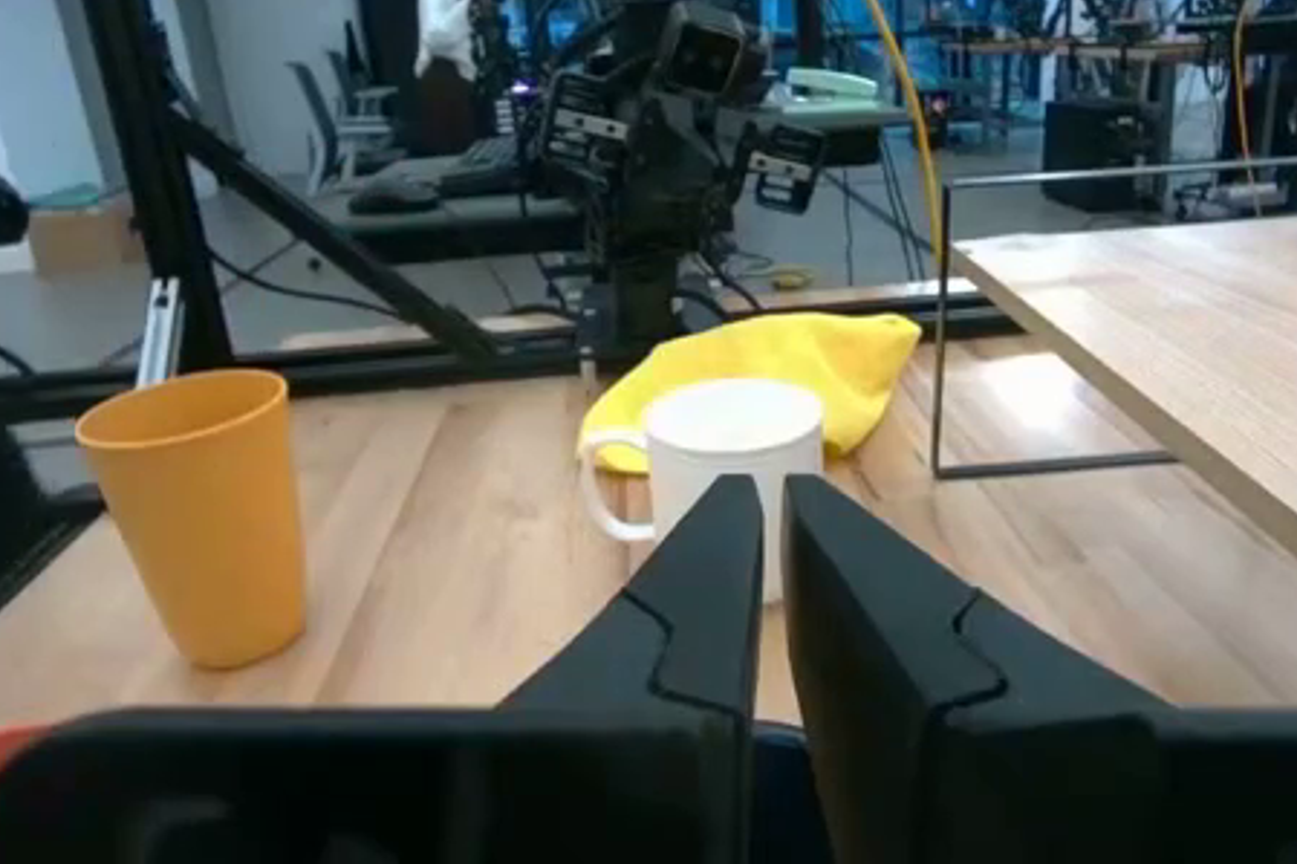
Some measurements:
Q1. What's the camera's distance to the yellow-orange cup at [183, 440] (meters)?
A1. 0.381 m from the camera.

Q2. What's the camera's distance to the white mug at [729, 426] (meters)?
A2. 0.437 m from the camera.

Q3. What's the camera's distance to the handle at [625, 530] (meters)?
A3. 0.498 m from the camera.

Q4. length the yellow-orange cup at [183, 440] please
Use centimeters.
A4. Best guess, 13.8 cm.

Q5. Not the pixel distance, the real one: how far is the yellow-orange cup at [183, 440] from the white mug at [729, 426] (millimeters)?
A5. Somewhere around 233 mm.

